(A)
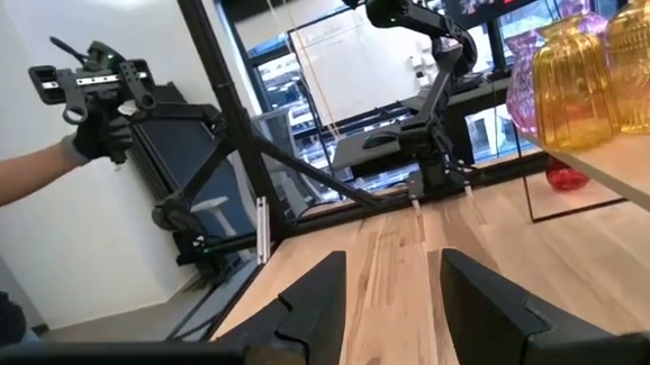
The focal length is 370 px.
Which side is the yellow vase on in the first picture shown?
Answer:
Right
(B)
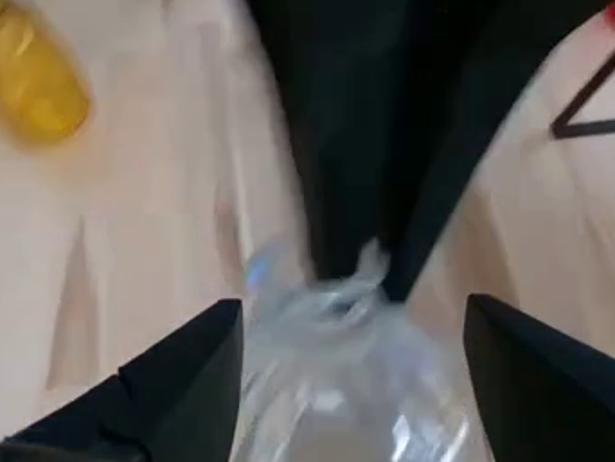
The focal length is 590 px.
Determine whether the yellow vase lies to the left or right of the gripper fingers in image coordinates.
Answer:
Left
